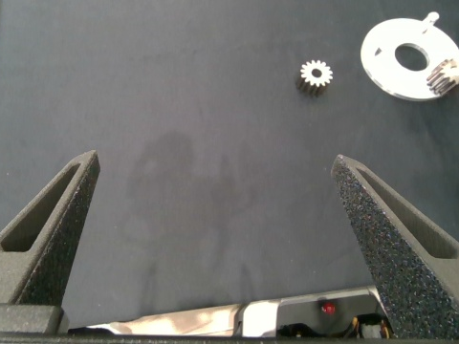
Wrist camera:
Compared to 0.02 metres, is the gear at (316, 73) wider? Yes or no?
Yes.
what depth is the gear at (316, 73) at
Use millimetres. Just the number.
427
